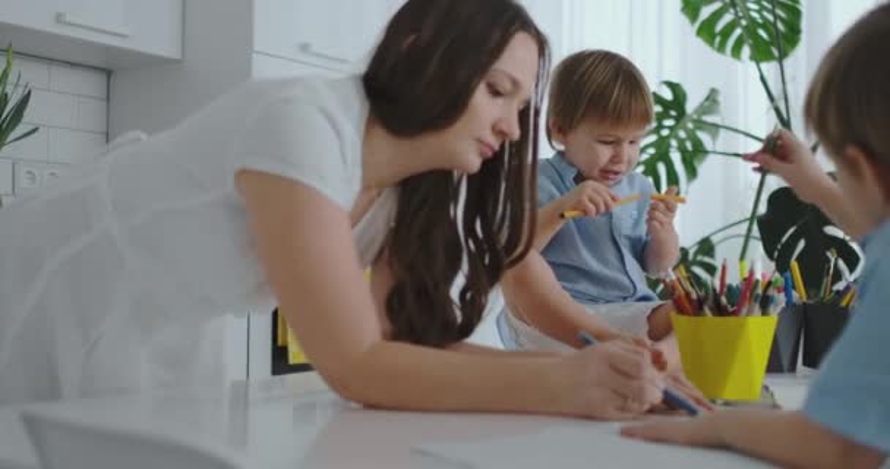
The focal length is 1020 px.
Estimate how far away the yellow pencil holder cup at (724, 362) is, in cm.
106.0
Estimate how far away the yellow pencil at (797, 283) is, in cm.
148.5
